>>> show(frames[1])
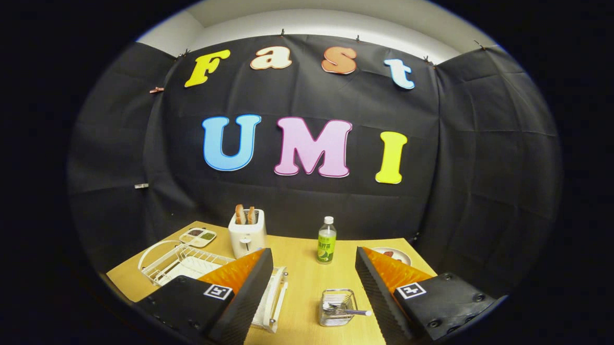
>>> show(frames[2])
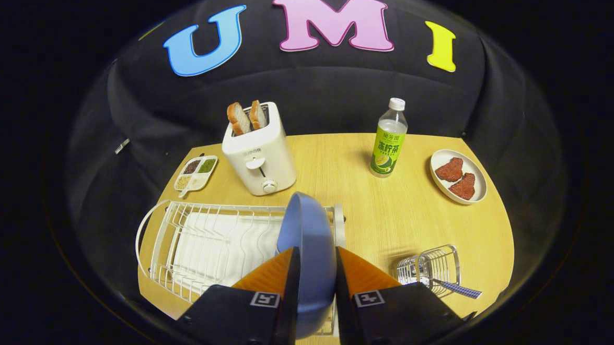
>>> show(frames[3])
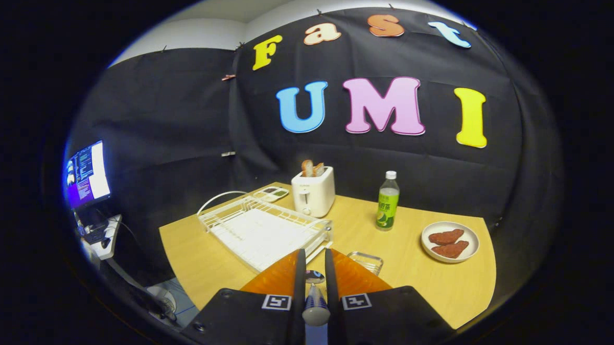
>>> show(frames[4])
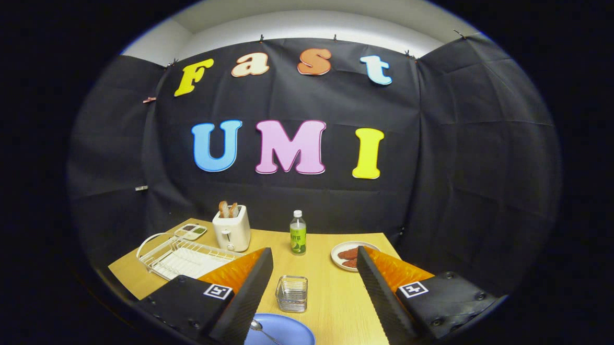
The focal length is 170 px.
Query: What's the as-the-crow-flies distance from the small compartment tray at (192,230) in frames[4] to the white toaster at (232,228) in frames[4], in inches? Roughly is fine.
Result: 14 inches
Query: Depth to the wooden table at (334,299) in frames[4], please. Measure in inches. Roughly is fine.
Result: 14 inches
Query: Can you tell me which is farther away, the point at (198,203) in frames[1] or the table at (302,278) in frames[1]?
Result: the point at (198,203) in frames[1]
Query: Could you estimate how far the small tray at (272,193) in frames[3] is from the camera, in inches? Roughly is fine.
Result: 32 inches
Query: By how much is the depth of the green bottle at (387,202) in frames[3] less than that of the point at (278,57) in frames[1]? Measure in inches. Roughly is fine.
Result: 11 inches
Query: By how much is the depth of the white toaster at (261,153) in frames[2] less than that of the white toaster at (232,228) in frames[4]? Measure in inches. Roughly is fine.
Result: 10 inches
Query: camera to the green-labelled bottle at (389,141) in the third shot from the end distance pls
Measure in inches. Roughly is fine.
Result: 12 inches
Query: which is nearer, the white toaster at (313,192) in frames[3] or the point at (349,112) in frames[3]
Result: the white toaster at (313,192) in frames[3]
